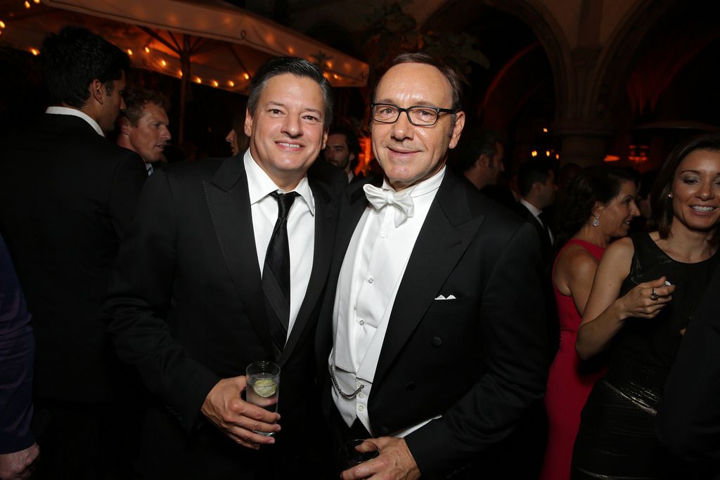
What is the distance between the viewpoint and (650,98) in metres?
13.0

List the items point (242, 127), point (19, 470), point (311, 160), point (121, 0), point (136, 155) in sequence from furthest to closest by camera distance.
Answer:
1. point (121, 0)
2. point (242, 127)
3. point (136, 155)
4. point (311, 160)
5. point (19, 470)

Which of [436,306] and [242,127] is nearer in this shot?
[436,306]

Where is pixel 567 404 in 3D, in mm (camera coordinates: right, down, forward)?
(1192, 947, 2736)

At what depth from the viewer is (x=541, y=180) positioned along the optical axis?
4.80 meters

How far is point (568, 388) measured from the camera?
9.07 feet

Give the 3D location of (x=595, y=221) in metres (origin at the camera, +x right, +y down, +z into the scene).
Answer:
(1.54, -0.12, 3.10)

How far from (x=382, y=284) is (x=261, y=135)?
2.45ft

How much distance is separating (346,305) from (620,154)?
14254 millimetres

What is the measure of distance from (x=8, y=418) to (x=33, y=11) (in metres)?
5.08

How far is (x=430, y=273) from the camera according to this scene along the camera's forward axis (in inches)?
62.9

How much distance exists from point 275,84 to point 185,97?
5136 mm

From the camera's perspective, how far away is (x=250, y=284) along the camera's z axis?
171cm

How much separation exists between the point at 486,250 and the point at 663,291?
0.90 meters

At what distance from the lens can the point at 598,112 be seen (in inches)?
288

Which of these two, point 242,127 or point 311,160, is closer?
point 311,160

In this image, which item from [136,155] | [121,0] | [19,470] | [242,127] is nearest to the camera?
[19,470]

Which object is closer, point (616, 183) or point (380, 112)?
point (380, 112)

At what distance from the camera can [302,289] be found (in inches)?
73.0

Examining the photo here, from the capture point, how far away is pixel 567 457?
265cm

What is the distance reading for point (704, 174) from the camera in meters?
2.15

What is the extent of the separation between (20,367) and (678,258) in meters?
2.65

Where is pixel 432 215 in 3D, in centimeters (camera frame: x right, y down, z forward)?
(26, -9, 170)
